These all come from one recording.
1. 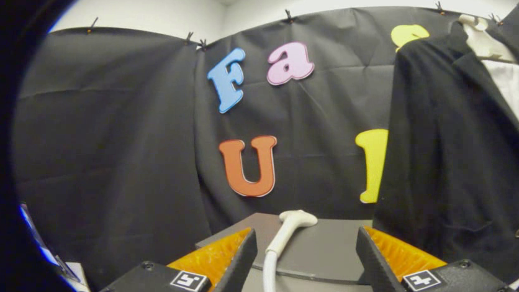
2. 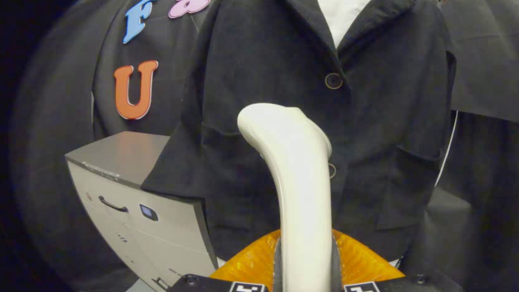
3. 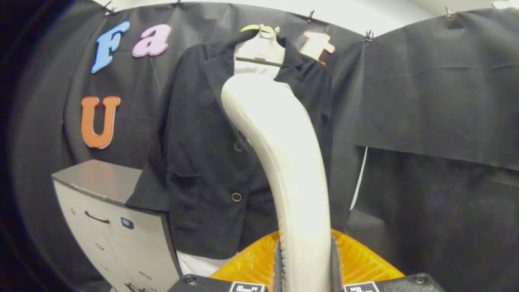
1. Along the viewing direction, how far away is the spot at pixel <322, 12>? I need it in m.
0.859
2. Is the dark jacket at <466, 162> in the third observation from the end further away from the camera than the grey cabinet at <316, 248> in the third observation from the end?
no
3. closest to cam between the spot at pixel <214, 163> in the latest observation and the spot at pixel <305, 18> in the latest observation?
spot at pixel <214, 163> in the latest observation
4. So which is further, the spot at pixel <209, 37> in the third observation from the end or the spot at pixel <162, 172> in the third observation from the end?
spot at pixel <209, 37> in the third observation from the end
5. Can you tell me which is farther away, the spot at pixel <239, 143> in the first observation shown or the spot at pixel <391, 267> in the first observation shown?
spot at pixel <239, 143> in the first observation shown
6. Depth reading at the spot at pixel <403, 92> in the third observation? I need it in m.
0.621
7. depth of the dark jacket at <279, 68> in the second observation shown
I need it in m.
0.218
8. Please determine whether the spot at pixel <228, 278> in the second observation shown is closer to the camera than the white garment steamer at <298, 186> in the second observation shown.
yes
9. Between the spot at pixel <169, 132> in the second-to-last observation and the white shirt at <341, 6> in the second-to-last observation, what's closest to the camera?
white shirt at <341, 6> in the second-to-last observation
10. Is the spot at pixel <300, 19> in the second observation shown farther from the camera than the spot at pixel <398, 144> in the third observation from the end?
no
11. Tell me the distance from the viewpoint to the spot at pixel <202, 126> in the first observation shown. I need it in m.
0.944
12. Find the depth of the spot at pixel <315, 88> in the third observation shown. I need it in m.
0.465
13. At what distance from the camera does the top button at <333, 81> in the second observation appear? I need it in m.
0.205
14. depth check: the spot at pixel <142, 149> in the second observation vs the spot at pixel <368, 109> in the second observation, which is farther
spot at pixel <142, 149> in the second observation
